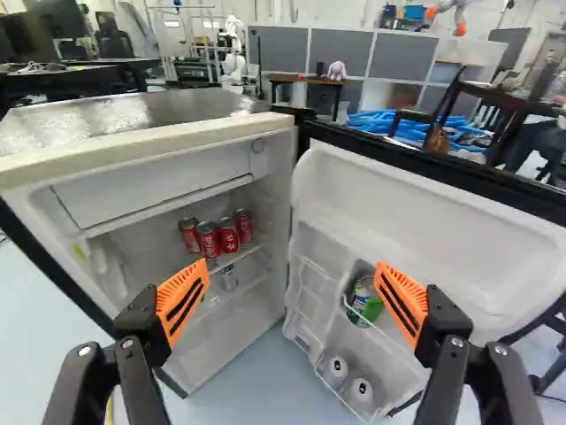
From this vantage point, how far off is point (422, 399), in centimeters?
Approx. 8.3 cm.

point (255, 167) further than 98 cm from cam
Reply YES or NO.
NO.

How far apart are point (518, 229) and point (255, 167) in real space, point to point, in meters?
Approx. 0.476 m.

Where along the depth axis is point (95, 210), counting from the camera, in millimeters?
Approx. 340 mm.

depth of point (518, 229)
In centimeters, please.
Approx. 23.9 cm.

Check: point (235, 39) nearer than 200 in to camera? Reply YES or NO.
YES.

